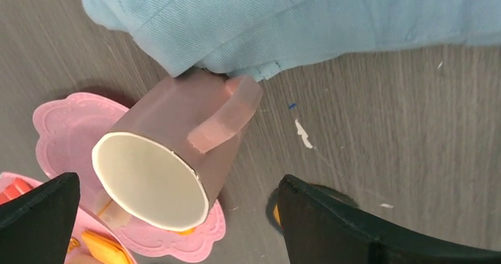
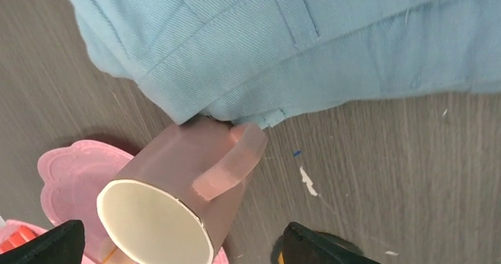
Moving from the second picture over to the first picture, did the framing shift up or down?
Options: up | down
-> down
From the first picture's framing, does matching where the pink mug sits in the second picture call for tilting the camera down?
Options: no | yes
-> no
